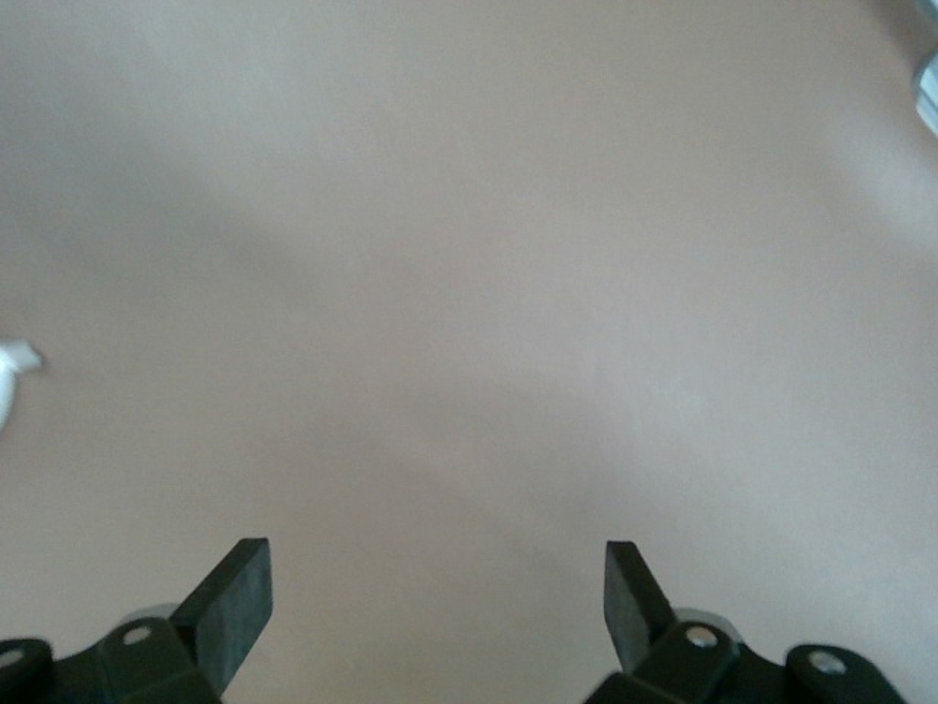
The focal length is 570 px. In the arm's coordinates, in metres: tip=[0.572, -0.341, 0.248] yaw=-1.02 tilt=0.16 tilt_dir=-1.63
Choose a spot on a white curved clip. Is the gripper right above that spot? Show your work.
White curved clip: at (18, 355)
Going straight down, the gripper lands at: (413, 384)
Gap right in the picture: about -0.255 m
Gap up in the picture: about 0.032 m
Picture right, in the arm's axes = (cos(yaw), sin(yaw)) = (cos(-1.02), sin(-1.02)) = (0.523, -0.852)
Picture up, in the arm's axes = (-sin(yaw), cos(yaw)) = (0.852, 0.523)
Move = gap right * picture right + gap up * picture up = -0.255 * (0.523, -0.852) + 0.032 * (0.852, 0.523) = (-0.106, 0.234) m
New position = tip + move = (0.572, -0.341) + (-0.106, 0.234) = (0.466, -0.107) m
Distance to move = sqrt((-0.106)^2 + 0.234^2) = 0.257 m
Lined up (within 0.02 m)? 0.257 >= 0.02, so no
